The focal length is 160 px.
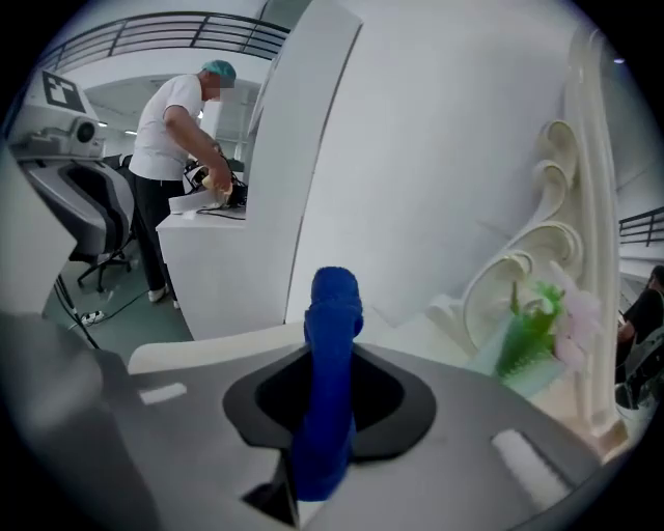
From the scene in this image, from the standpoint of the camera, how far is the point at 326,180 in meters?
0.53

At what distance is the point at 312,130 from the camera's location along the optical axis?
505 mm

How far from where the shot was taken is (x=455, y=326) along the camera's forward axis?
6.92 inches

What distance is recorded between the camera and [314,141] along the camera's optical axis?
1.756 ft

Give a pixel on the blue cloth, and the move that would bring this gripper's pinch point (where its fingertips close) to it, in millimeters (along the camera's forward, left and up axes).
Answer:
[334,311], offset (-13, -8, 24)

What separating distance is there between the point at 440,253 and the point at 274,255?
66.9 centimetres

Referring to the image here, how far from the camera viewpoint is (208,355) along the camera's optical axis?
16.3 cm

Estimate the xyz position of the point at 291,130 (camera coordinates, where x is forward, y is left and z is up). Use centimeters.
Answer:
(47.1, 15.7, 50.6)

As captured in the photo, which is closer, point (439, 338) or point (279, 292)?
point (439, 338)

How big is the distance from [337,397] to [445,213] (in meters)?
0.30

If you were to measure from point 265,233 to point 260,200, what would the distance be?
144mm

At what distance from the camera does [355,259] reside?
1.407 ft

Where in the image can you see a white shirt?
[156, 143]

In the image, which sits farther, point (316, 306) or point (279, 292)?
point (279, 292)

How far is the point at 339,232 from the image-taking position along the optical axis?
0.48m

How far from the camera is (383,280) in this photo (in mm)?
352

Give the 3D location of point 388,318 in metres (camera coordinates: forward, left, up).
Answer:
(0.335, -0.126, -0.123)

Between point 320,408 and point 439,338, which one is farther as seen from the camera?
point 439,338

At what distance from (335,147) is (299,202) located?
10.69 inches
